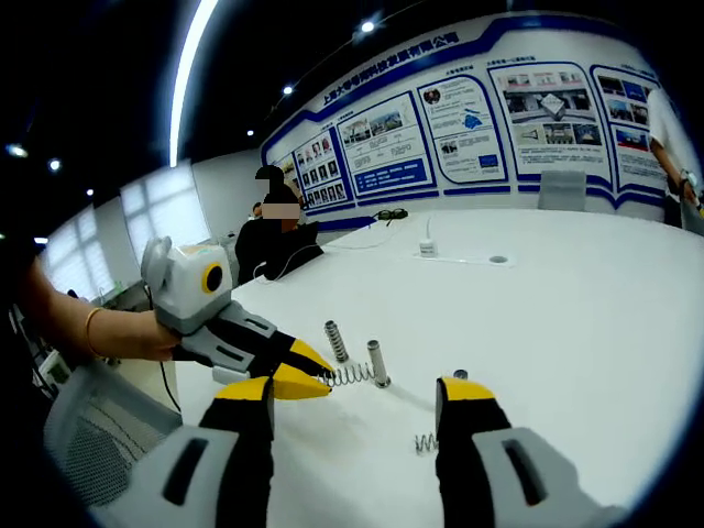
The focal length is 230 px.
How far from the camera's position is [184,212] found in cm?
345.4

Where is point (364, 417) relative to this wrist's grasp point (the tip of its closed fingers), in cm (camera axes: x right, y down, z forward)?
(0.4, 7.9, 6.7)

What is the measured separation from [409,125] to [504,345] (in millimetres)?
2425

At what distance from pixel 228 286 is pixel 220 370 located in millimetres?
85

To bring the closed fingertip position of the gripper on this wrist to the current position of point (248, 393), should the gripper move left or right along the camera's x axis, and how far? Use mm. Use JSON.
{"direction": "left", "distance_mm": 52}

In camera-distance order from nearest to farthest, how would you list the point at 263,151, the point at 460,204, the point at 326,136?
the point at 460,204, the point at 326,136, the point at 263,151

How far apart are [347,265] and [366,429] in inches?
19.25

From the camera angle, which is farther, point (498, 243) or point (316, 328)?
point (498, 243)

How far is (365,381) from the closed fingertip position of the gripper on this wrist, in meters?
0.130

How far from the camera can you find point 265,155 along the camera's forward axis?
415.0cm

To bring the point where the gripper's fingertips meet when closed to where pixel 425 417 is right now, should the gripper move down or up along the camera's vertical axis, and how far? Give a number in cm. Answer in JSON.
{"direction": "down", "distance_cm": 7.2}

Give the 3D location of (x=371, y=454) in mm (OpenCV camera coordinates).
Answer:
(13, 156, 151)

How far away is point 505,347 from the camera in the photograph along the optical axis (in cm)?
21.7

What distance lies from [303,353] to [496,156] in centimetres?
218.4

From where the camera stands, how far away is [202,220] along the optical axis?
373.5cm

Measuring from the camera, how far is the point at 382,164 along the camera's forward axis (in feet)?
8.181

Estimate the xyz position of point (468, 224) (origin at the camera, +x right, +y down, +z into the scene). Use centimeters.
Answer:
(38.8, -16.3, 72.5)

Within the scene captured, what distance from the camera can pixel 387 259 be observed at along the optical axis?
1.983 feet

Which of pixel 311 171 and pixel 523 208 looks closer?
pixel 523 208

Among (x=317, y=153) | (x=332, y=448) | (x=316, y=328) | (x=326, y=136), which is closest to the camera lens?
(x=332, y=448)

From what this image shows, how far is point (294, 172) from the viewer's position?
3.695 meters

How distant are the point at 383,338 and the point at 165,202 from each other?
191.63 inches

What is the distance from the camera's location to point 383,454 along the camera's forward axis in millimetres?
149

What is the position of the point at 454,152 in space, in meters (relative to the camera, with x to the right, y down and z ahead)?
(0.940, -1.138, 1.846)

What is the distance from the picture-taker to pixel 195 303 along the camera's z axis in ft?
0.511

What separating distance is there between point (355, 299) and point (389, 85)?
2540 millimetres

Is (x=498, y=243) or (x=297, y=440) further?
(x=498, y=243)
